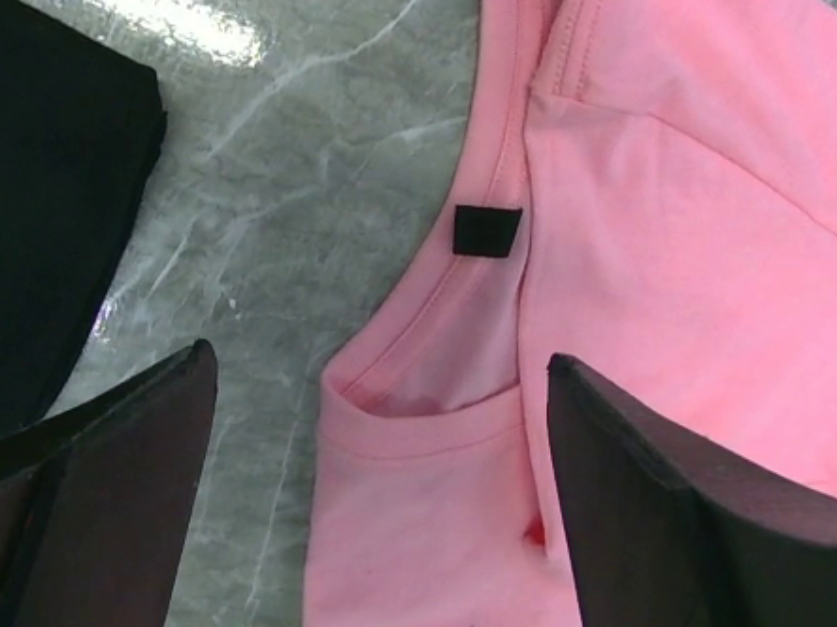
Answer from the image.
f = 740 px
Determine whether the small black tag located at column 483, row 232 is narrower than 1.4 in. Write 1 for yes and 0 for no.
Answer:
1
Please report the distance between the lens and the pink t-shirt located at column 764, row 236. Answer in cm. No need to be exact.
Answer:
I'd say 26 cm.
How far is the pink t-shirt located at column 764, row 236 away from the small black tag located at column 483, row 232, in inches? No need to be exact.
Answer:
It's about 4 in.
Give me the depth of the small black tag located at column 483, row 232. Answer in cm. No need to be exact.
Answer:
23 cm, roughly.
